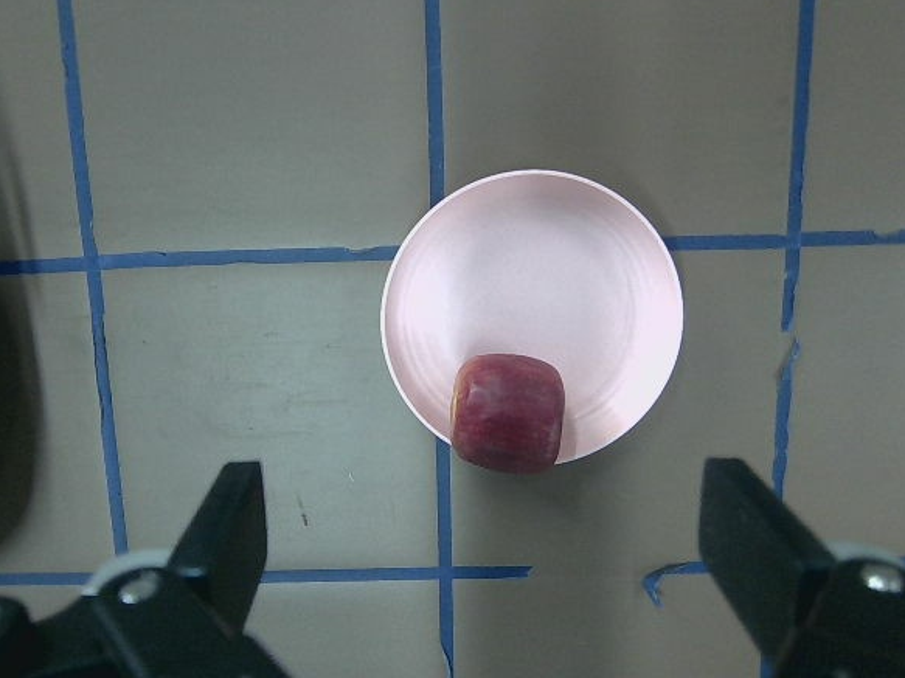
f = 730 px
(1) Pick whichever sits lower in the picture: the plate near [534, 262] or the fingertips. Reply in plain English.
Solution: The fingertips are lower in the picture.
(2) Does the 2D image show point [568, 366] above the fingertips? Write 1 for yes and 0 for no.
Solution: 1.
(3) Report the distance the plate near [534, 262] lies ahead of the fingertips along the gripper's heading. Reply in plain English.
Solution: 334 mm forward.
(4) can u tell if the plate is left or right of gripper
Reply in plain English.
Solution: Right!
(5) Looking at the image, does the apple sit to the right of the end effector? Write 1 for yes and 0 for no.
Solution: 1
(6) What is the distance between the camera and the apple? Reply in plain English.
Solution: 434 mm or so.
